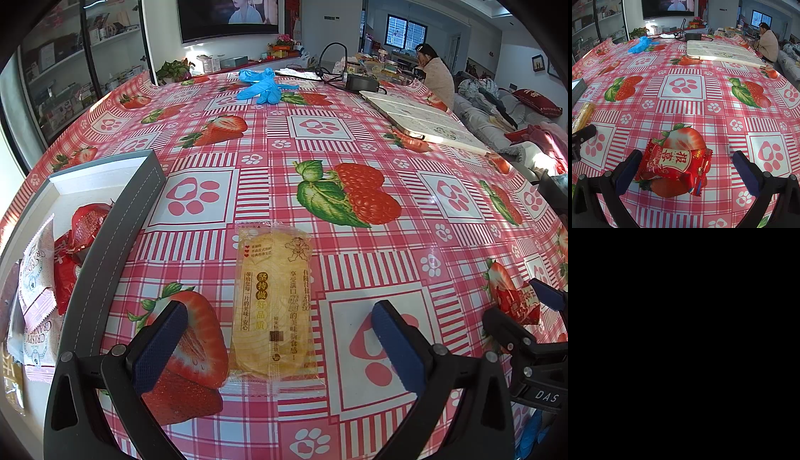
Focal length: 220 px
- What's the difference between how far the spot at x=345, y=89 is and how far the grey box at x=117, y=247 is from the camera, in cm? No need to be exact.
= 24
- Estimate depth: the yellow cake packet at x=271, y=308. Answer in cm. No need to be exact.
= 11
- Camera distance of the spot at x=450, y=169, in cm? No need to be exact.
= 20
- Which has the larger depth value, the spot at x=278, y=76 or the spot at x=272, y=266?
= spot at x=278, y=76
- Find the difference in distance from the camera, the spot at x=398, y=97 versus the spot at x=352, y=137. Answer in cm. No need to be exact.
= 16
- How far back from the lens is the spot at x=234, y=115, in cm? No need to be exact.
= 25
